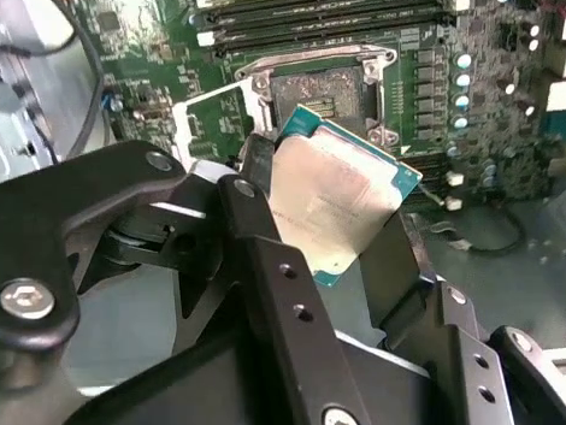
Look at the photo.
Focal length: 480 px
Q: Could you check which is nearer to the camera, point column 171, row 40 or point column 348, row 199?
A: point column 348, row 199
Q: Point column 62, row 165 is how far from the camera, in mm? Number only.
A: 89
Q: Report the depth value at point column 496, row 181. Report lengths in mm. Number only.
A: 345
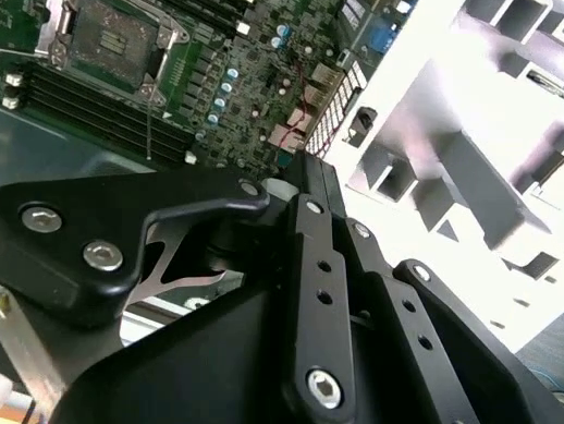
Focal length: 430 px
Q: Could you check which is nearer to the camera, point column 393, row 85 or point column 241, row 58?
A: point column 393, row 85
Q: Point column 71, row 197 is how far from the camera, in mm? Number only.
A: 81
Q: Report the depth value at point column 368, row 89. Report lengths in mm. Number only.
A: 189
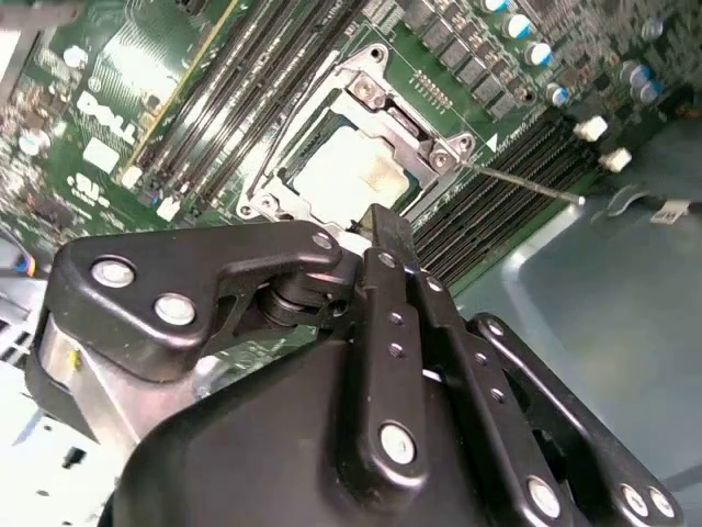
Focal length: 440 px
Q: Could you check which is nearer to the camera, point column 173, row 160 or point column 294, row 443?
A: point column 294, row 443
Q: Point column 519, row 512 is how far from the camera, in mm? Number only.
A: 61
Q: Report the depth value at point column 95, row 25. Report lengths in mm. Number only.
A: 171
